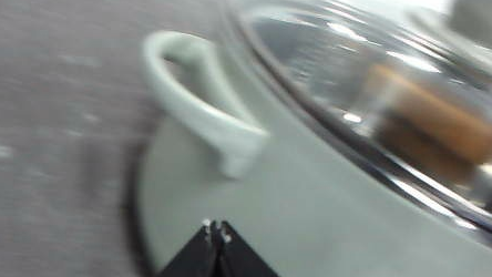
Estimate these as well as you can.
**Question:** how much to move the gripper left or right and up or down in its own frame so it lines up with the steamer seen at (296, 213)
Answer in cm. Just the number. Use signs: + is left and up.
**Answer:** [-3.0, -2.2]

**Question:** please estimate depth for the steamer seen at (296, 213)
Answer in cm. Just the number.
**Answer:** 19.1

